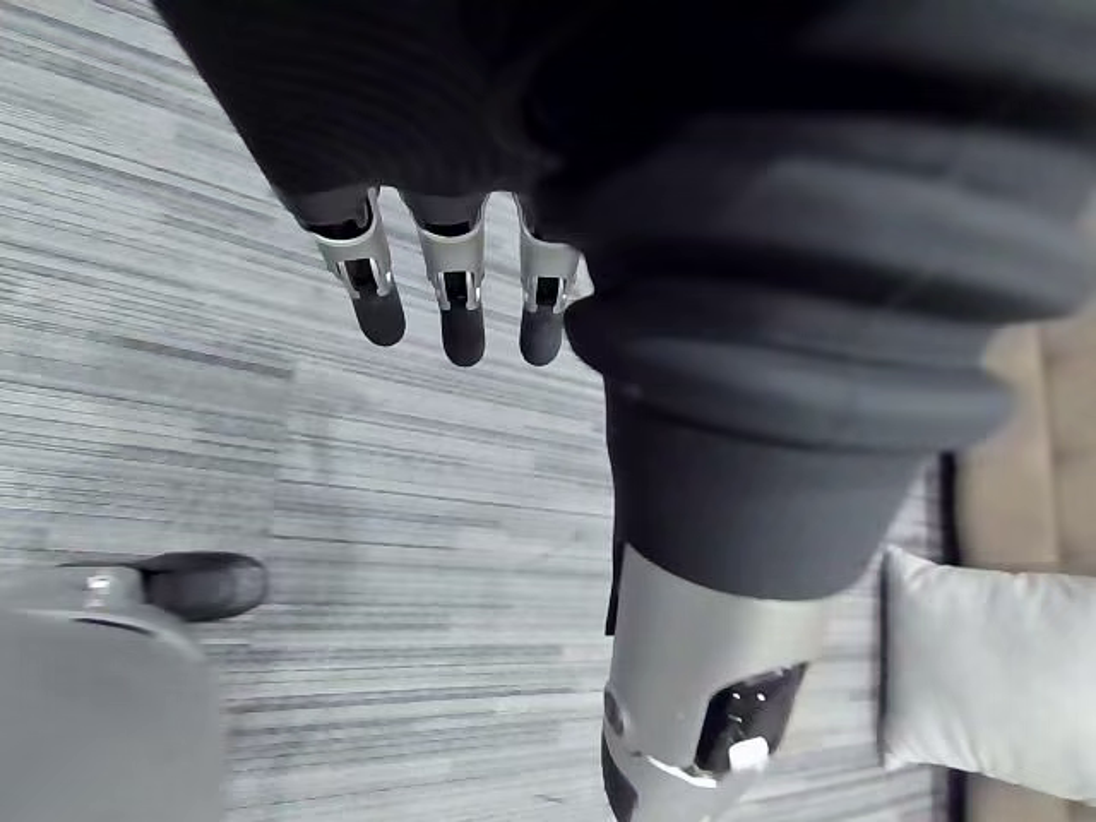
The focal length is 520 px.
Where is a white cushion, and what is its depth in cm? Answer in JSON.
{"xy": [990, 649], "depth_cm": 95.4}
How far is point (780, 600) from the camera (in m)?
0.07
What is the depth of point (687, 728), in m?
0.08
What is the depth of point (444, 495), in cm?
63.8
